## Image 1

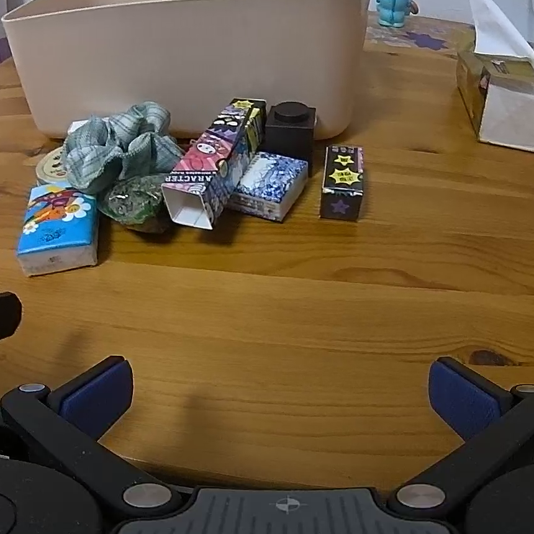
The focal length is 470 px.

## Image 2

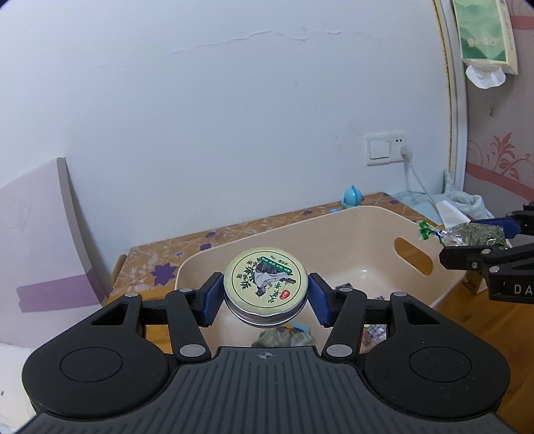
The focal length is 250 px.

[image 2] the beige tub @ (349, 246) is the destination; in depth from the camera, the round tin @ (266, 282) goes farther
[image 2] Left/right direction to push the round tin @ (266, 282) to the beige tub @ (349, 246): right.
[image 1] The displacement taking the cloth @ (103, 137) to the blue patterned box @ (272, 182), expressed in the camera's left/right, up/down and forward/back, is 111 mm right, 34 mm down and 11 mm back.
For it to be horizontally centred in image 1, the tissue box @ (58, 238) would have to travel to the right.
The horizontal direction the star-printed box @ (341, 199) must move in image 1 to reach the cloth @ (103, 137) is left.
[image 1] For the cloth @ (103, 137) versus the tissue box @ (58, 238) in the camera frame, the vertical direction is up.
